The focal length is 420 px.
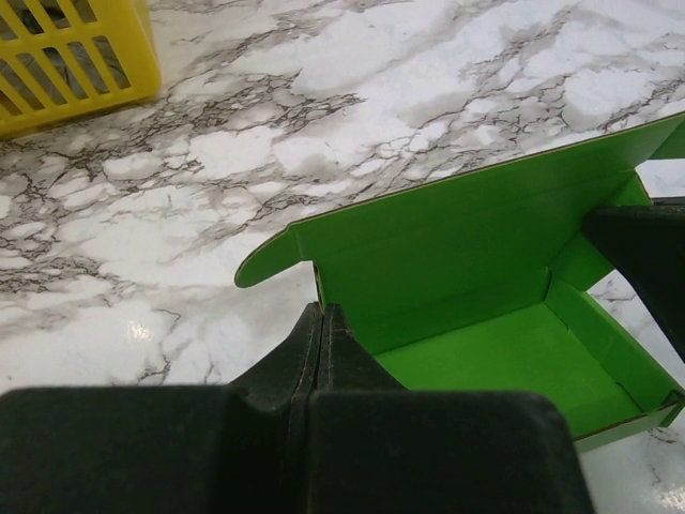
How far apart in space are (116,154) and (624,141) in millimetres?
292

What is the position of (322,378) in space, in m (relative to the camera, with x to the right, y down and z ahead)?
(-0.004, 0.023, 0.083)

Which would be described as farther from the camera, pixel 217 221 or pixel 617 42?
pixel 617 42

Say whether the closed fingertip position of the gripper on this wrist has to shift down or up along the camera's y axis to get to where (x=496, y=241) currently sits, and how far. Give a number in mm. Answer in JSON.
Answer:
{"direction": "up", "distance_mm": 27}

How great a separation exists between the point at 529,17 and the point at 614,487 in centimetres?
33.4

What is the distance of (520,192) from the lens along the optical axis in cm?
13.9

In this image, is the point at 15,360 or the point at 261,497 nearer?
the point at 261,497

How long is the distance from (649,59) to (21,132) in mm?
462

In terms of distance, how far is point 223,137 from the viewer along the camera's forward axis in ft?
0.948

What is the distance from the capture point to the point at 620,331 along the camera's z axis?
6.94 inches

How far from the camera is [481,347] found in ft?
0.675

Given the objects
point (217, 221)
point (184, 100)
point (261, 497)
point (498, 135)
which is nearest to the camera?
point (261, 497)

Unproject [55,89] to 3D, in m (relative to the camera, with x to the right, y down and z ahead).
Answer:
(-0.188, -0.112, 0.268)

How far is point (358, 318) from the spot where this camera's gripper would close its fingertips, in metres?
0.036

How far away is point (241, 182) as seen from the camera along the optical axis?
27.1 centimetres

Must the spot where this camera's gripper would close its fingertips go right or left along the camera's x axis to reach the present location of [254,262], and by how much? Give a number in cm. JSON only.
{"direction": "left", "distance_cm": 2.3}

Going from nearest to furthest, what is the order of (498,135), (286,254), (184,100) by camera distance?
(286,254)
(498,135)
(184,100)

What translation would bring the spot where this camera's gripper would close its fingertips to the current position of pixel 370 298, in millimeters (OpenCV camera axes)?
(17, -4, 22)

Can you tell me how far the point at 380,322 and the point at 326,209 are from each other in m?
0.095

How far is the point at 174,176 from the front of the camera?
27.6cm

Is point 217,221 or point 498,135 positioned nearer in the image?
point 217,221

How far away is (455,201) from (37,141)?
30.6 cm

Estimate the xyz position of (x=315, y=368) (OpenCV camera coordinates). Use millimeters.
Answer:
(-6, 23, 89)

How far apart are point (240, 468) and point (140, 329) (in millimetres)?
215

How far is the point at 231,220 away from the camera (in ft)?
0.850

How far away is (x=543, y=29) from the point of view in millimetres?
327

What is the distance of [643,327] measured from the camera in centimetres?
22.1
